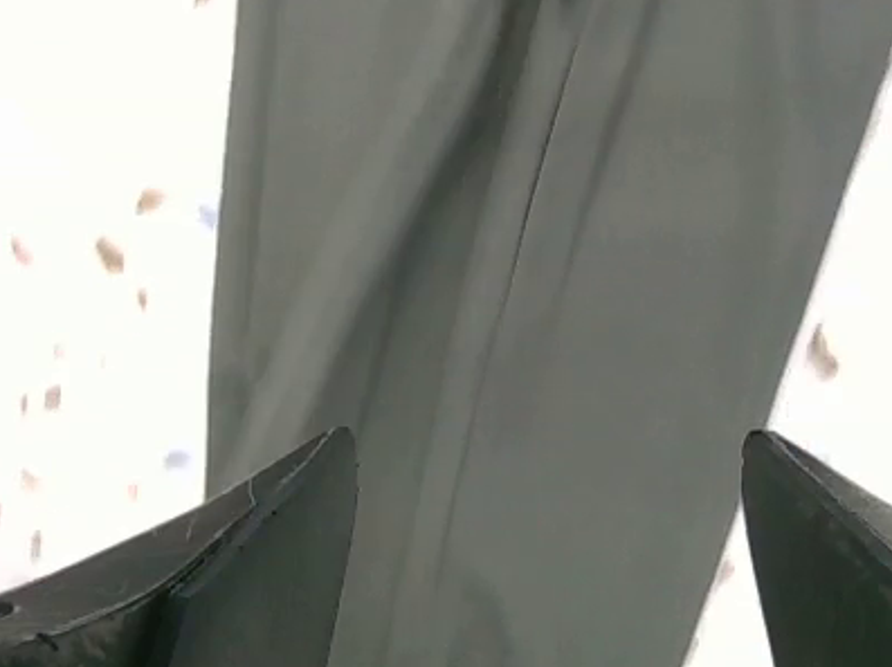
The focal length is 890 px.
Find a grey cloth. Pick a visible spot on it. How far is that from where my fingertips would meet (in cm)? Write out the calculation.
Where the fingertips would meet: at (546, 453), depth ≈ 14.9 cm
Grey cloth: at (565, 39), depth ≈ 28.5 cm
Forward = object depth - fingertip depth = 28.5 - 14.9 = 13.6 cm
Right of the fingertips ≈ 0.5 cm
Down from the fingertips ≈ -11.7 cm
Total distance = √(forward² + right² + down²) = √(13.6² + 0.5² + (-11.7)²) = 17.9 cm
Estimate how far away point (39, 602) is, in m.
0.077
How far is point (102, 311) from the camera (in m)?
0.354
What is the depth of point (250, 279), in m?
0.335
